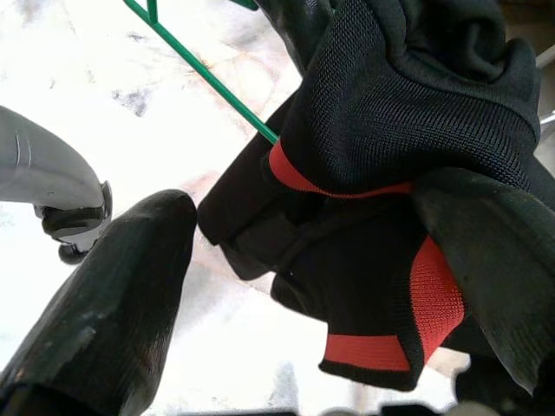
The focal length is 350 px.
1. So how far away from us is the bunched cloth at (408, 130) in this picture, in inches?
3.5 inches
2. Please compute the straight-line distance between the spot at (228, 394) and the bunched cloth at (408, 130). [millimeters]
684 millimeters
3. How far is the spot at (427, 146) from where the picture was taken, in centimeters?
8.9 centimeters
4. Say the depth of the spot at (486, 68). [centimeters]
9.6 centimeters
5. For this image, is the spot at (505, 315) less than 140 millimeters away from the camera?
yes
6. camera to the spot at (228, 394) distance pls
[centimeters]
64.9 centimeters
